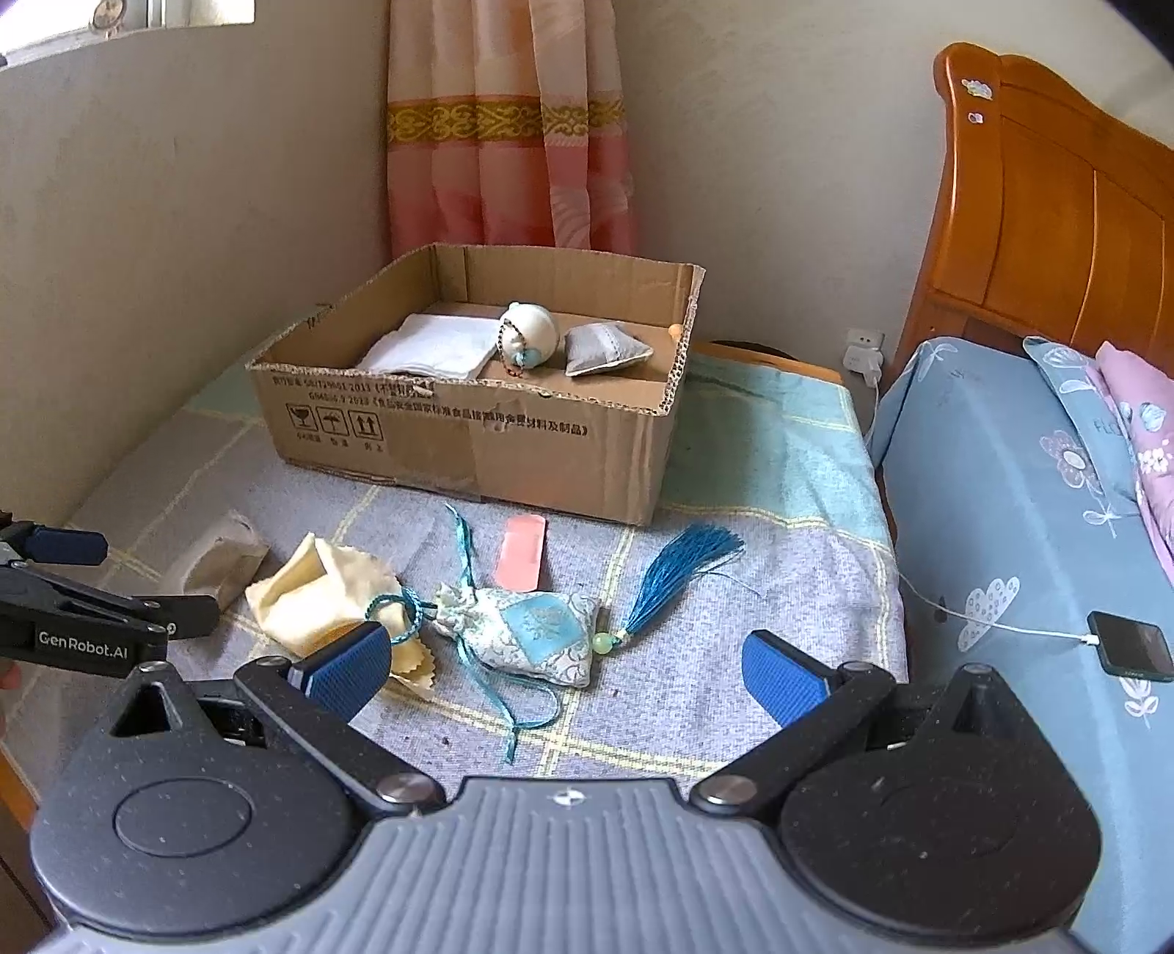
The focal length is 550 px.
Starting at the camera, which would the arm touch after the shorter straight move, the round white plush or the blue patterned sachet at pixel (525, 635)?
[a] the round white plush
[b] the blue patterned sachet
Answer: b
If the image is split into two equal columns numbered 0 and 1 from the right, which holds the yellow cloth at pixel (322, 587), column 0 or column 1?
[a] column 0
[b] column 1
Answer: b
